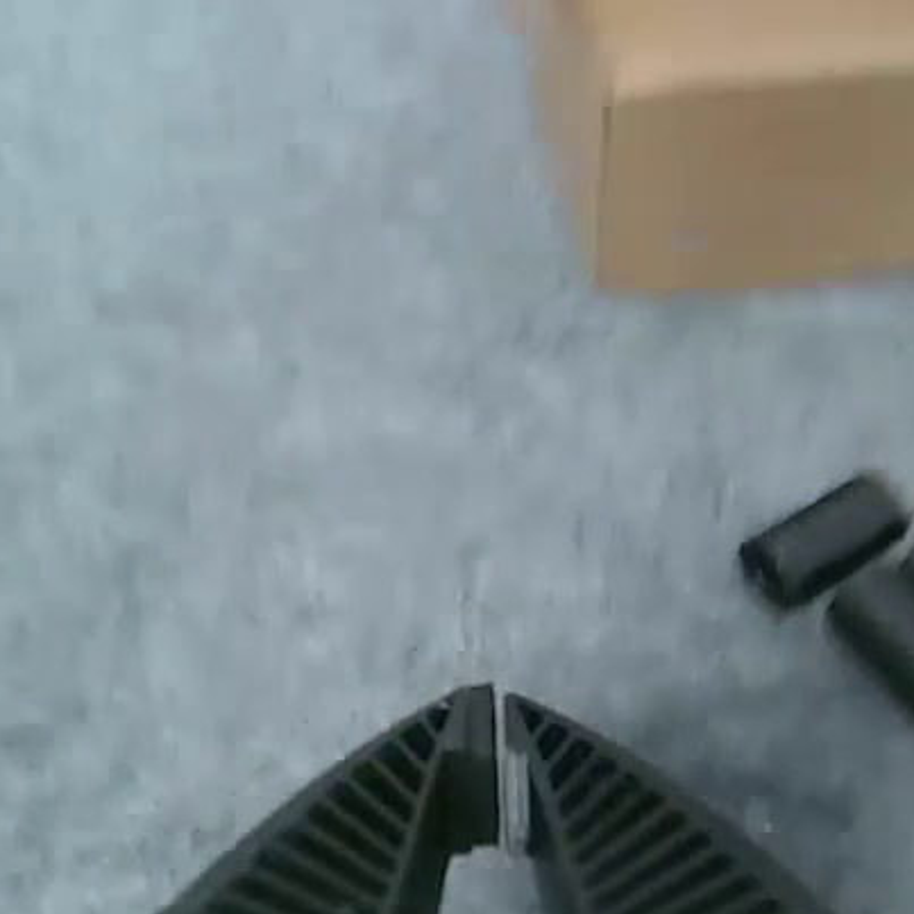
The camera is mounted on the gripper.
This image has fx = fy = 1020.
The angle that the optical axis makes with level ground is 51 deg.
